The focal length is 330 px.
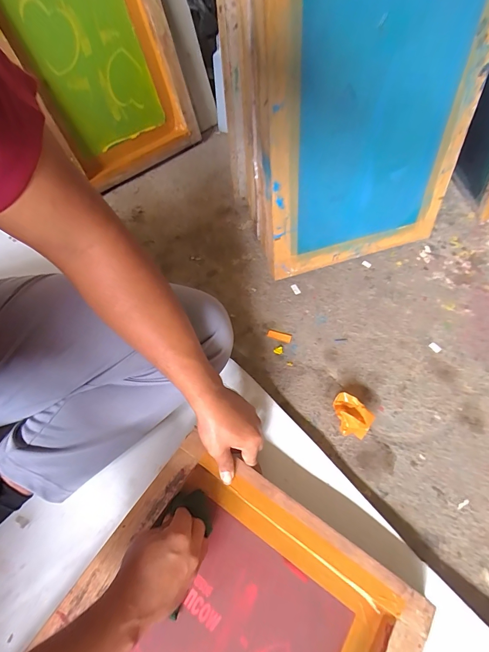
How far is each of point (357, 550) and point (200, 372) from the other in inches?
12.02

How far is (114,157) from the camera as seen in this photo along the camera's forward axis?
2.626 ft

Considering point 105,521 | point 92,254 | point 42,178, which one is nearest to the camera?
point 42,178

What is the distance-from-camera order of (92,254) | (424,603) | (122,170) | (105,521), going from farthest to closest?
(122,170) → (105,521) → (424,603) → (92,254)

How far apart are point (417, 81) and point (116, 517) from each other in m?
0.794

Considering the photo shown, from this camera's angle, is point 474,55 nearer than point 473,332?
Yes

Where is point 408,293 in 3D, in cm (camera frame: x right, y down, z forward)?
(33.6, -6.6, 67.4)

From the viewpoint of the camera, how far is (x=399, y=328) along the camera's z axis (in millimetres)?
636

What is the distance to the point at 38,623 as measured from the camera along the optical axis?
420 millimetres

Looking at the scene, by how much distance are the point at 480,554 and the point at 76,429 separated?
1.936 feet

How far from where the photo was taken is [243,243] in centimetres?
74.2

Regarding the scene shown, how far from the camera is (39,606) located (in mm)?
430

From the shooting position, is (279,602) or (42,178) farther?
(279,602)

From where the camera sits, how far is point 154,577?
358 millimetres

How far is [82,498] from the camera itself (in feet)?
1.617

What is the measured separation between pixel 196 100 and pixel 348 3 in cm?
56.0

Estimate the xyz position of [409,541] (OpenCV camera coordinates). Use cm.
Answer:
(23.3, 30.3, 46.3)

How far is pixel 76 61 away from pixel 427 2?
661mm

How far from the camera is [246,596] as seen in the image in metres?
0.430

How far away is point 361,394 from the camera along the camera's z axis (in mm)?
580

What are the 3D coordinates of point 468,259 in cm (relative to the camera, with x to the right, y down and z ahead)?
(48.5, -14.5, 71.3)

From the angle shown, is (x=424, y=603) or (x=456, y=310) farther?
(x=456, y=310)

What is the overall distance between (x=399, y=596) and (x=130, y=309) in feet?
1.539
